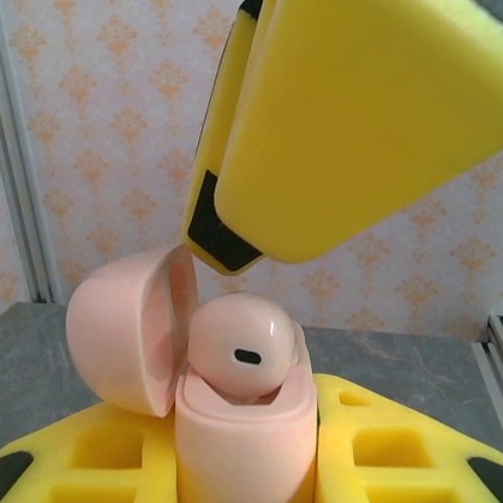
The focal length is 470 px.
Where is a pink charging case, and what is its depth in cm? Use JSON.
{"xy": [245, 457], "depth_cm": 5.8}
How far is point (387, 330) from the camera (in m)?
0.725
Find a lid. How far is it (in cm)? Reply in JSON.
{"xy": [131, 310], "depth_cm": 6.4}
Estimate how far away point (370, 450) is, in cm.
6.8
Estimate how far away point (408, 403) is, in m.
0.526
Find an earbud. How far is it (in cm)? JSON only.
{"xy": [243, 349], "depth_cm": 6.4}
